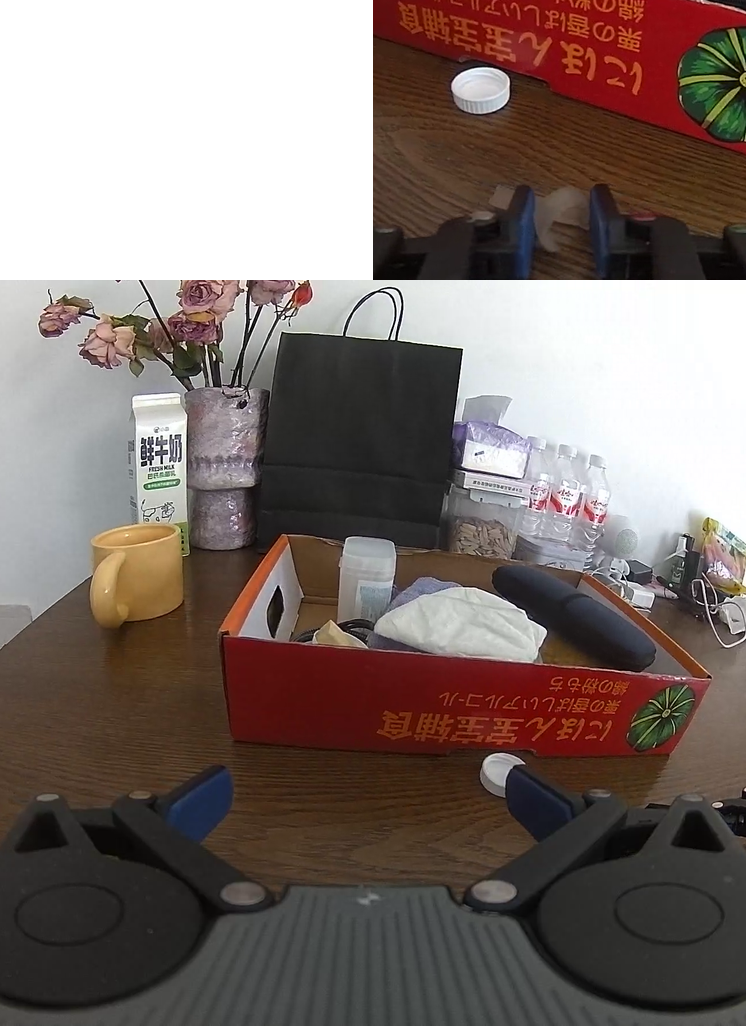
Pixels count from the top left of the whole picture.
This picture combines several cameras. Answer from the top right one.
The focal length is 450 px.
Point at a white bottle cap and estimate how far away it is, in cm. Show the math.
Pixel: (481, 90)
Endpoints: (451, 90), (510, 90)
Apparent span = 510 - 451 = 59 px
Actual span: about 3.1 cm
Depth = focal length * actual span / apparent span = 450 * 3.1 / 59 = 23.6 cm
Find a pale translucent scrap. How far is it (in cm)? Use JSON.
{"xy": [561, 214], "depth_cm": 15.6}
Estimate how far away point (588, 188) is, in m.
0.187
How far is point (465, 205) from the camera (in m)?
0.177
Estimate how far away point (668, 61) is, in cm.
19.5
